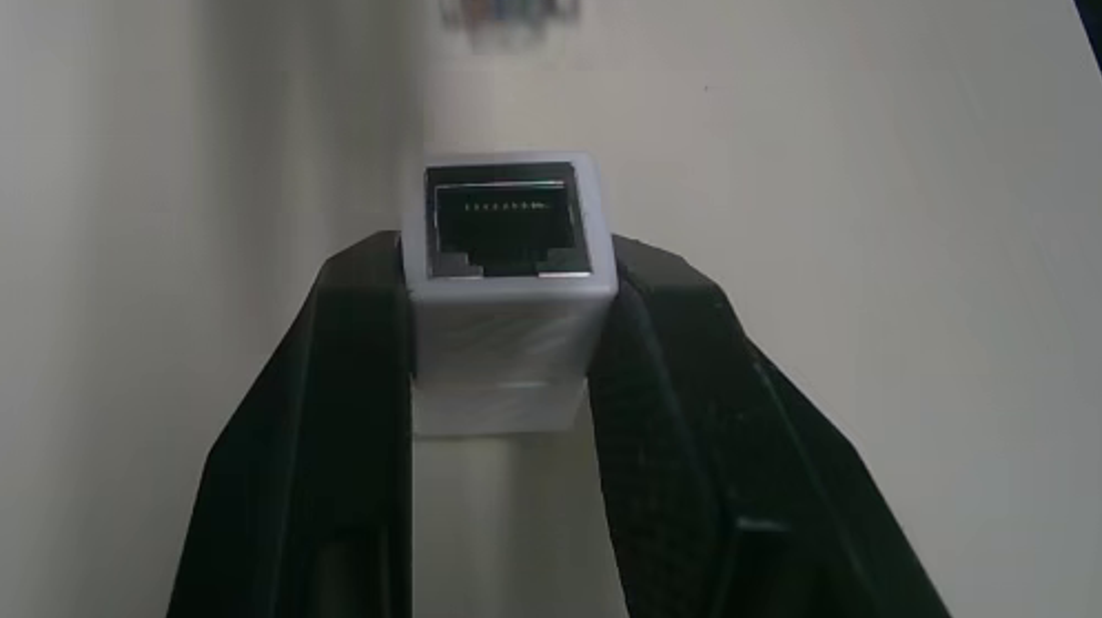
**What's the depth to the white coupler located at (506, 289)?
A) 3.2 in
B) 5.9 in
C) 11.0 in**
A

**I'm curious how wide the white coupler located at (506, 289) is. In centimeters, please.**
1.9 cm.

